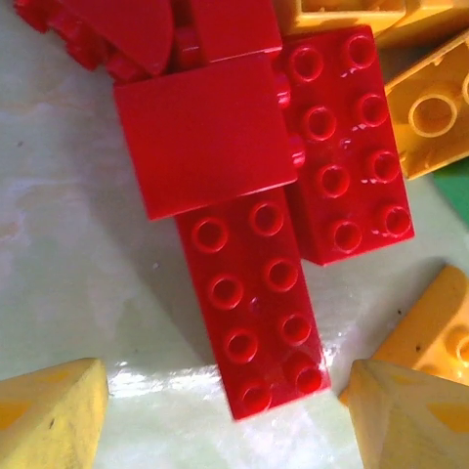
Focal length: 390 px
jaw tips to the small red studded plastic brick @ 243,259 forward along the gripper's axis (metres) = 0.020
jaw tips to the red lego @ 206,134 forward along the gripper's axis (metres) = 0.022
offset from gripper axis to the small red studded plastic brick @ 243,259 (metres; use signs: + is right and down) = 0.004, -0.015
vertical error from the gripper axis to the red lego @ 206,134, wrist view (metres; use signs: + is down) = -0.049
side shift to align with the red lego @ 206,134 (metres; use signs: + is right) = -0.005
